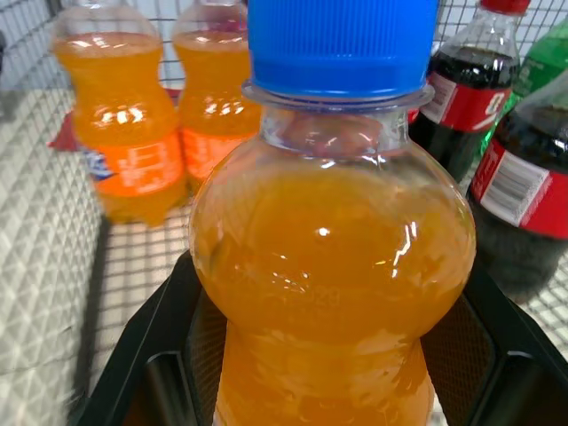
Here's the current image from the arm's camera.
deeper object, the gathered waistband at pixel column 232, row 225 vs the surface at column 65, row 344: not in this picture
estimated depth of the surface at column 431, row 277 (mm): 62
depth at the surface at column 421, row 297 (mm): 61
